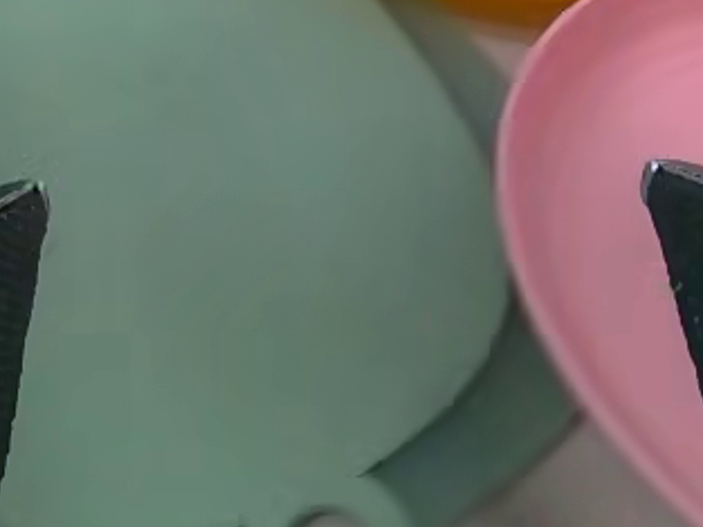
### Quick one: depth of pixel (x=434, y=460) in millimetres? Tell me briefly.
Close to 193 mm.

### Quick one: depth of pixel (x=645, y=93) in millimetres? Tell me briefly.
Close to 240 mm.

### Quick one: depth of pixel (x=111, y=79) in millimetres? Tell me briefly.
Close to 253 mm.

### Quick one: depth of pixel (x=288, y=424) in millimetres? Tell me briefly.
Close to 195 mm.

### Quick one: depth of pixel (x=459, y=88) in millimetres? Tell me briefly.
Close to 252 mm.

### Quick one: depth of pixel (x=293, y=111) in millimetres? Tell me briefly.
Close to 246 mm.

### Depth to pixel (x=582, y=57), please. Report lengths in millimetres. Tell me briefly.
About 236 mm from the camera.

